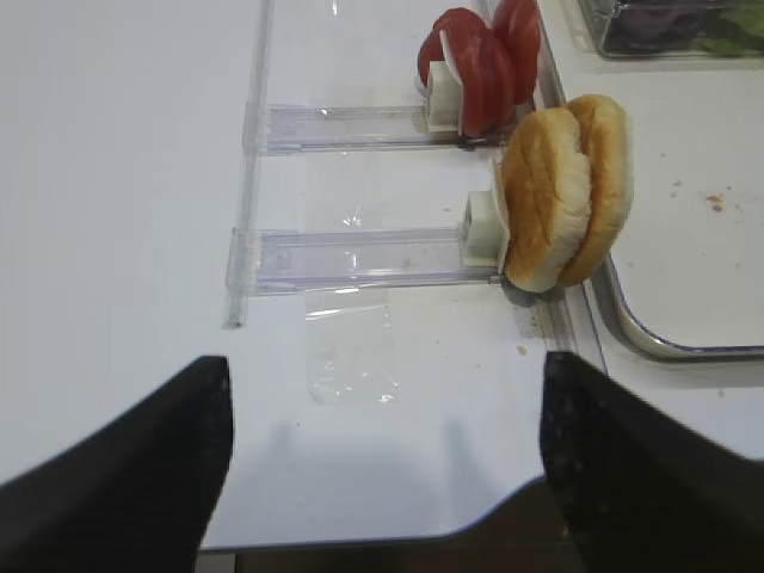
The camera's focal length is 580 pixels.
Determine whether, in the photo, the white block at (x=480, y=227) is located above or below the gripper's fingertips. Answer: In the photo, the white block at (x=480, y=227) is above the gripper's fingertips.
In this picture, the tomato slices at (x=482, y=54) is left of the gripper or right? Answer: My answer: right.
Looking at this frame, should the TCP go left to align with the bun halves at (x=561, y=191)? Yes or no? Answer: no
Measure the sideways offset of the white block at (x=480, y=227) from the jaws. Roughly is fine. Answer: 5 centimeters right, approximately.
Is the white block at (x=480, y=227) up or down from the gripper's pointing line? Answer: You'd move down.
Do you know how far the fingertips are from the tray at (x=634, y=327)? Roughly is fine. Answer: Approximately 21 centimeters.
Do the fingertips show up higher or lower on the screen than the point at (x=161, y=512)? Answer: In the picture, the fingertips appear higher than the point at (x=161, y=512).
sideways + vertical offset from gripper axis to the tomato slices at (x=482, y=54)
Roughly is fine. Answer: Go 6 centimeters right and 6 centimeters up.
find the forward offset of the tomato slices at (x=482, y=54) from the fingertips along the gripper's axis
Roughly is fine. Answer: Still 25 centimeters.
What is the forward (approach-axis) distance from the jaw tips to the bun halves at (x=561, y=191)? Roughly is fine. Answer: 14 centimeters more.
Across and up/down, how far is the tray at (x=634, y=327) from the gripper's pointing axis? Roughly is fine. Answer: Move 12 centimeters right and 7 centimeters down.
